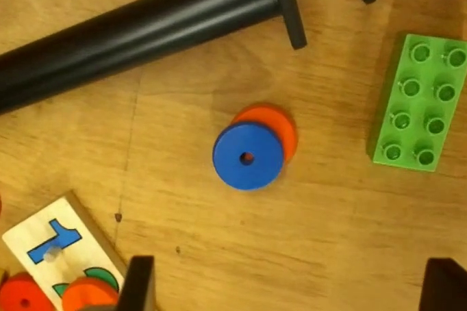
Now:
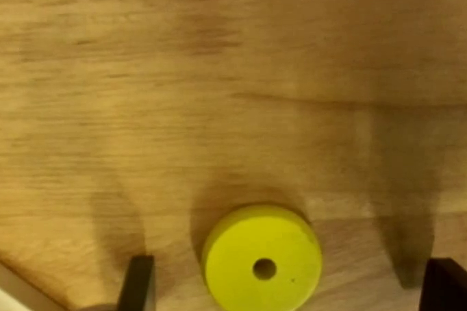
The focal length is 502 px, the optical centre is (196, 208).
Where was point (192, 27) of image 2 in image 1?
[306, 283]
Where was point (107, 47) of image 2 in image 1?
[266, 278]
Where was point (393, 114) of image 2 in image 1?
out of view
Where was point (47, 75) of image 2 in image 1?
[236, 280]
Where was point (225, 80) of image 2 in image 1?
[312, 305]
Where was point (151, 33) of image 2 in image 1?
[287, 280]
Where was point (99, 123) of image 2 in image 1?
[250, 303]
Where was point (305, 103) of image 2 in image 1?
out of view
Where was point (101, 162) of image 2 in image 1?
out of view
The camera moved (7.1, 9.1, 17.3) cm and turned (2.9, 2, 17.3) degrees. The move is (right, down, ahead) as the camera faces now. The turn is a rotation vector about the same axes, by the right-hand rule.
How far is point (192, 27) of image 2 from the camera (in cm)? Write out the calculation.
Match in image 1: (306, 283)
Lens distortion: small
Without the rotation = (306, 283) rotated by (-2.9, -2, -17.3) degrees = (310, 275)
Disparity in y = 275 - 27 = 248 px
Pixels from centre = 275 - 208 = 67 px
Depth = (focal length · move down - pixels from centre · move ahead) / disparity = (502 · 9.1 - 67 · 17.3) / 248 = (4568.2 - 1159.1) / 248 = 3409.1 / 248 = 13.7 cm
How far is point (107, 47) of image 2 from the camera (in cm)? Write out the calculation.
Match in image 1: (266, 278)
Lens distortion: small
Without the rotation = (266, 278) rotated by (-2.9, -2, -17.3) degrees = (270, 282)
Disparity in y = 282 - 47 = 235 px
Pixels from centre = 282 - 208 = 74 px
Depth = (focal length · move down - pixels from centre · move ahead) / disparity = (502 · 9.1 - 74 · 17.3) / 235 = (4568.2 - 1280.2) / 235 = 3288 / 235 = 14.0 cm
